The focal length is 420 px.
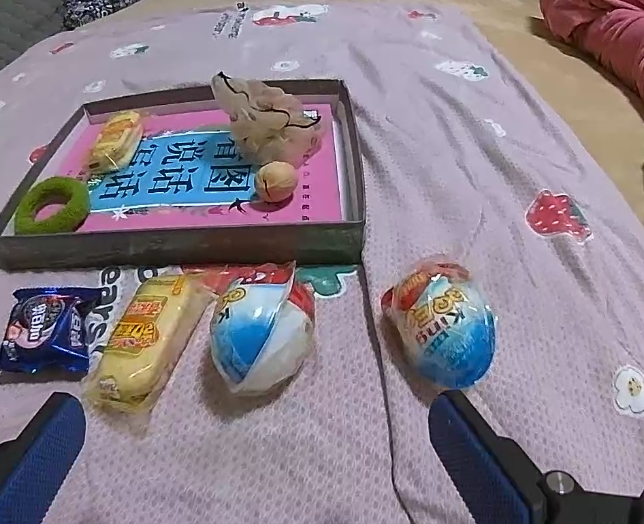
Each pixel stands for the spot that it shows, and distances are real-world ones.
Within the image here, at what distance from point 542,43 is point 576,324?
72.9 cm

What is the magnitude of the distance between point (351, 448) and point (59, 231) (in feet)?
0.897

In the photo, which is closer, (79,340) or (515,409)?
(515,409)

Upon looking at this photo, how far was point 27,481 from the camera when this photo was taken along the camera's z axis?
2.55 inches

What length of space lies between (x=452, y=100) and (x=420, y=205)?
195 millimetres

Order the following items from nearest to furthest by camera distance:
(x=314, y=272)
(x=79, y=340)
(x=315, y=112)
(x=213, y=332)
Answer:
(x=213, y=332) < (x=79, y=340) < (x=314, y=272) < (x=315, y=112)

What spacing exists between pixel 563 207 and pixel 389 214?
158mm

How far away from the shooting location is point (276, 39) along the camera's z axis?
57.9cm

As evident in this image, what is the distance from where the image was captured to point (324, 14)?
2.237 feet

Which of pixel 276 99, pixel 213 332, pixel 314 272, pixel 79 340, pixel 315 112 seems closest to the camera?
pixel 213 332

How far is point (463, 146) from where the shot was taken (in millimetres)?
378

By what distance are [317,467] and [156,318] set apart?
11.4 cm

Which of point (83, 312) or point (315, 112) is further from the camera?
point (315, 112)

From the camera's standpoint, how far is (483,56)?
55.4cm

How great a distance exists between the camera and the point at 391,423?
194 millimetres

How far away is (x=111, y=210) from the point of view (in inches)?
12.67

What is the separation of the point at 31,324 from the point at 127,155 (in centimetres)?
20.8

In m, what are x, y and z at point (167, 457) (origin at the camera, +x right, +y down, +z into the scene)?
(-0.073, 0.096, 0.178)

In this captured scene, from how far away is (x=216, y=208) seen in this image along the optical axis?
32.1 centimetres

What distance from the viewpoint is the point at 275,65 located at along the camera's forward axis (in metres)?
0.500

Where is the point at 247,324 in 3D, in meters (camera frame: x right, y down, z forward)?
(-0.033, 0.028, 0.182)

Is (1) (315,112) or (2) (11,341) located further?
(1) (315,112)

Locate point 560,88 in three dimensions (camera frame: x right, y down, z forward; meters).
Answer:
(0.370, -0.259, 0.519)
